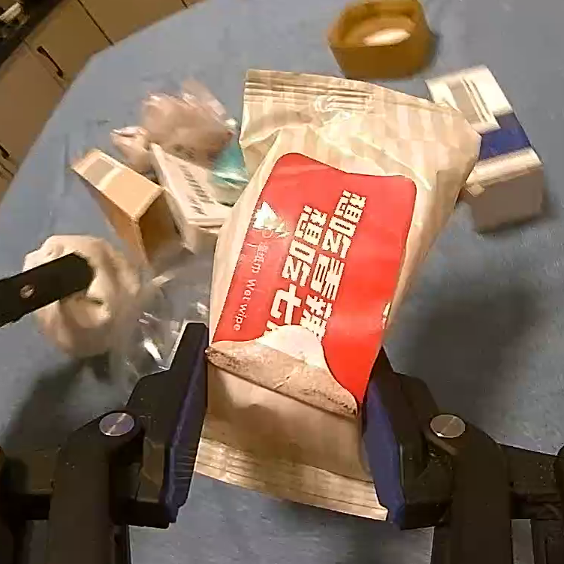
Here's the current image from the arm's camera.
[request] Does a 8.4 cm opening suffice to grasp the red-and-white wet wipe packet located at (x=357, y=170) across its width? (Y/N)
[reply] Y
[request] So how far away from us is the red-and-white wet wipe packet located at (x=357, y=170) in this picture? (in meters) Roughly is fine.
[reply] 0.12
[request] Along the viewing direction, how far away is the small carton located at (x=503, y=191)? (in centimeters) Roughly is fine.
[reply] 18
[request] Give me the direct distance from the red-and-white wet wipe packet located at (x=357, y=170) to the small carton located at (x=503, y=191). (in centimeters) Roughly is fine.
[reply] 10
